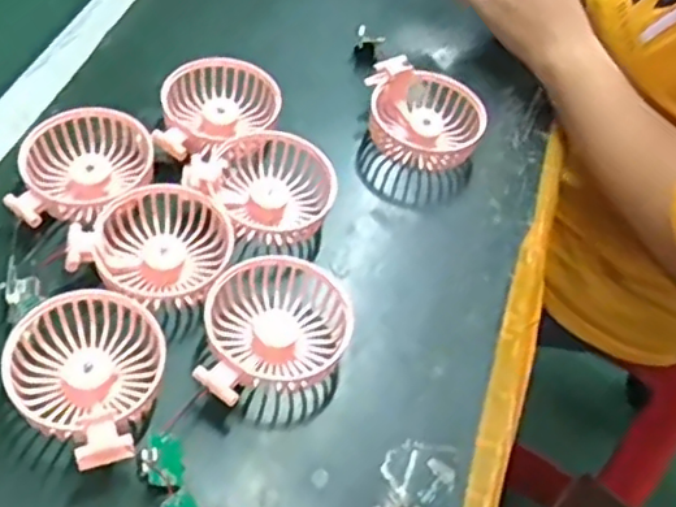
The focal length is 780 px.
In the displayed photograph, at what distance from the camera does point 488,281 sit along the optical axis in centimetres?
55.2

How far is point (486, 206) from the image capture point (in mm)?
595

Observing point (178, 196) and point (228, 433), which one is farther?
point (178, 196)

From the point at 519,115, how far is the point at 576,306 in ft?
0.686

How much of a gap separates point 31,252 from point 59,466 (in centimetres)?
15.1

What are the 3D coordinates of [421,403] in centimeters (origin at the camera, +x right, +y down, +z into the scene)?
(5.2, 9.4, 48.8)

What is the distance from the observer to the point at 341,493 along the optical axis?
0.445 m

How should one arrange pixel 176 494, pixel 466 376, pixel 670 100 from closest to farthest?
pixel 176 494, pixel 466 376, pixel 670 100

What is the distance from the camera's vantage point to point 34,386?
1.459 feet

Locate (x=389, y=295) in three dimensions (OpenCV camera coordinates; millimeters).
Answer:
(35, 29, 534)

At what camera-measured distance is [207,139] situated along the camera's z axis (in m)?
0.562

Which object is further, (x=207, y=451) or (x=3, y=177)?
(x=3, y=177)

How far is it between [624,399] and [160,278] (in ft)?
3.049

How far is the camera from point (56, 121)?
54.5 centimetres

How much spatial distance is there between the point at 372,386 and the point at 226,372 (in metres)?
0.099

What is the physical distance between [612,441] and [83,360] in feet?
3.331

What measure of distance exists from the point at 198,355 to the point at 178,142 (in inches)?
6.41

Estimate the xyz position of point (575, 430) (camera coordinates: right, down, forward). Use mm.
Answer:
(379, 285, 1267)

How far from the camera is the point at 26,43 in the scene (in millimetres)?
709

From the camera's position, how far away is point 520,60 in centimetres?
68.3

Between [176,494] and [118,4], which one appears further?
[118,4]

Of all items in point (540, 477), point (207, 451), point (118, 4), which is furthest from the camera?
point (540, 477)

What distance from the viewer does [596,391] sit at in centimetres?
122.6
